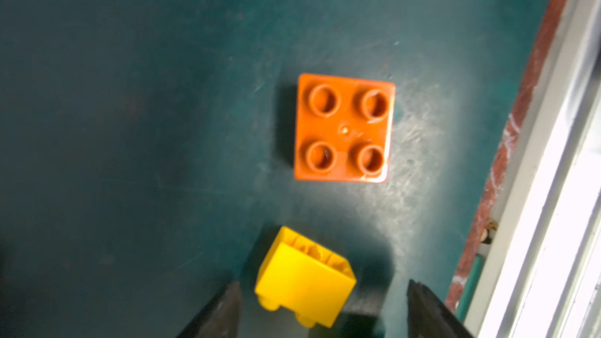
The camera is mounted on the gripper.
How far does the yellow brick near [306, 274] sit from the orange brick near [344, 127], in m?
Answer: 0.050 metres
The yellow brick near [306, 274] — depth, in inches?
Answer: 3.4 inches
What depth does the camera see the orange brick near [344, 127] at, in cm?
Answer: 8.0 centimetres
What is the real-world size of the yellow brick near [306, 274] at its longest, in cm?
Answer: 3.3 centimetres
